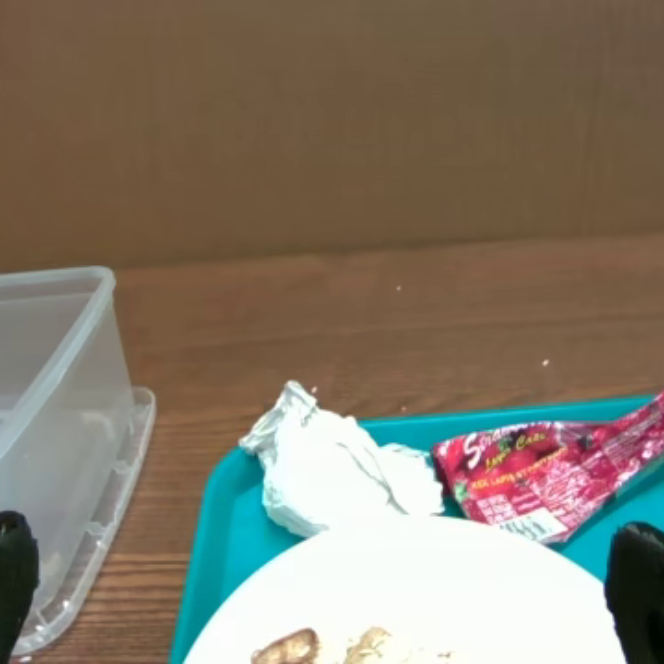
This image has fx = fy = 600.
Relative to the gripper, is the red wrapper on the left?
No.
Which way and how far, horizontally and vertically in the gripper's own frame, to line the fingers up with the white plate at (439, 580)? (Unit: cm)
Right by 5.0 centimeters; down by 13.6 centimeters.
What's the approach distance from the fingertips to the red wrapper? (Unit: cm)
Roughly 17.0 centimeters.
